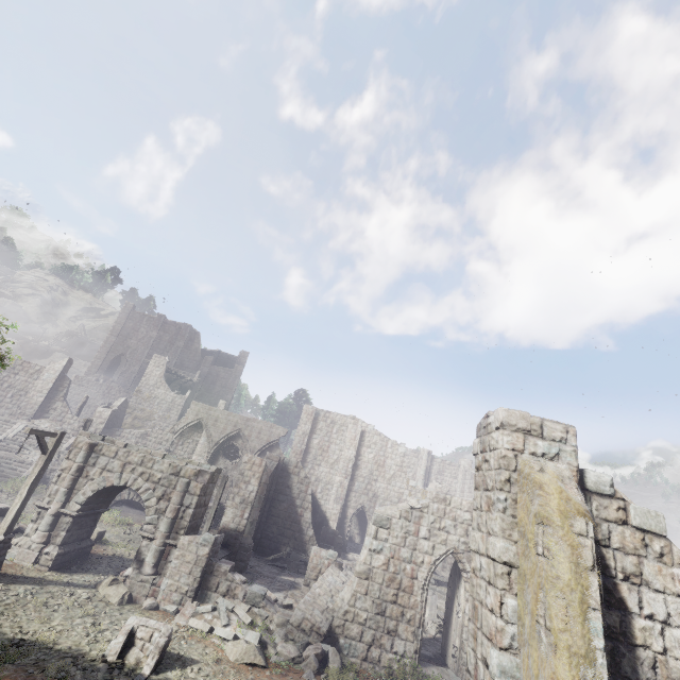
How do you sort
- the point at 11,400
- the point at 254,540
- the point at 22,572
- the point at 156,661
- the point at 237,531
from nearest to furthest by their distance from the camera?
the point at 156,661, the point at 22,572, the point at 237,531, the point at 254,540, the point at 11,400

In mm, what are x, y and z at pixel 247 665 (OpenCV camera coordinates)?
(-2801, 9810, 10242)

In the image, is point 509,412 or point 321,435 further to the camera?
point 321,435

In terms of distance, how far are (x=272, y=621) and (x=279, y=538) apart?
10282mm

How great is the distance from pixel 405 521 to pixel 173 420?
37.5 metres

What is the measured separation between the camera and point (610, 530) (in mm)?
5770

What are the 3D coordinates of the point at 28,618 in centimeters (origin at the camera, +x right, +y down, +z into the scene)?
(-904, 808, 985)

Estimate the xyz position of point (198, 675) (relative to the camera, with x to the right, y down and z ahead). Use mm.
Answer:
(-3830, 9051, 9180)

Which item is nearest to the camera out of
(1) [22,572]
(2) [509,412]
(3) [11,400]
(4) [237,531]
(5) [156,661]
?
(2) [509,412]

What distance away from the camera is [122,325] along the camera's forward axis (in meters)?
52.8

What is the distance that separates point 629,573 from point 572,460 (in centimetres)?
183

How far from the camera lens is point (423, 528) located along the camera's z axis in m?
13.8

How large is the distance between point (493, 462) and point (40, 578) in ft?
53.2

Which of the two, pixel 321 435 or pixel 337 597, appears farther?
pixel 321 435

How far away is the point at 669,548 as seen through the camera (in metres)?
5.67

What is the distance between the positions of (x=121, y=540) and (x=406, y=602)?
1602 cm

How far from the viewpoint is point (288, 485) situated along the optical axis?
78.0ft

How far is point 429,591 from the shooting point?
21.7m

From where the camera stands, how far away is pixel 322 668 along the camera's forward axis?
11.2 meters

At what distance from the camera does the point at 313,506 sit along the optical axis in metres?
32.4

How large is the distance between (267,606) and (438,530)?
23.7 feet

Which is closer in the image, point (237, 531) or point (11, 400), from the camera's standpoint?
point (237, 531)

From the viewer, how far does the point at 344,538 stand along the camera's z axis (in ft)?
102
